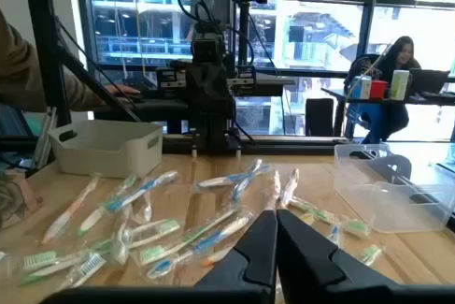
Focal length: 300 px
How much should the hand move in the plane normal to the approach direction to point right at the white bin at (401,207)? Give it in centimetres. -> 20.3 cm right; 14.7 cm down
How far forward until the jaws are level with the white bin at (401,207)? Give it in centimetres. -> roughly 28.6 cm
